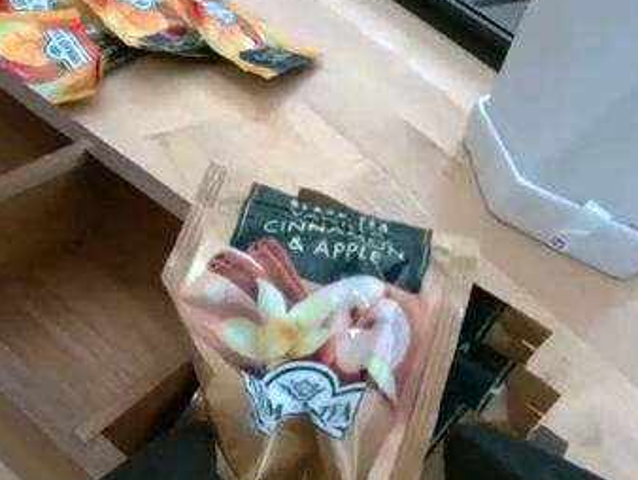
Question: From the wrist camera, does the small packet at pixel column 38, row 44 show up left or right of the gripper?
Answer: left

Question: Looking through the gripper camera, what's the vertical distance between the gripper's aim line and the small packet at pixel column 38, row 44 in mm? Just the number. Count up as positive.
Answer: +80

Question: Along the approach vector, what's the offset from the TCP to the small packet at pixel column 38, row 44 in mm? Just the number.
Answer: 217

